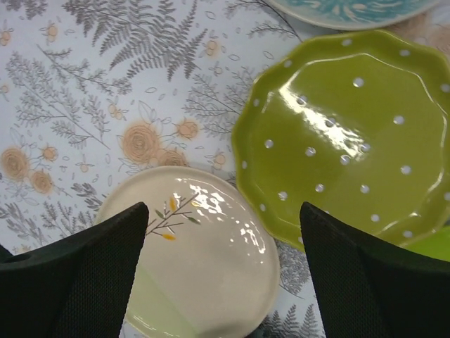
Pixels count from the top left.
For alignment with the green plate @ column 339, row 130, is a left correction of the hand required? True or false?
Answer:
False.
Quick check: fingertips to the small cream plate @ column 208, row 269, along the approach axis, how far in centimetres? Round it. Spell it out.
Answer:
Three centimetres.
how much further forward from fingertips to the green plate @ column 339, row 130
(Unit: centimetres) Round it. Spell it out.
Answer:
Ten centimetres.
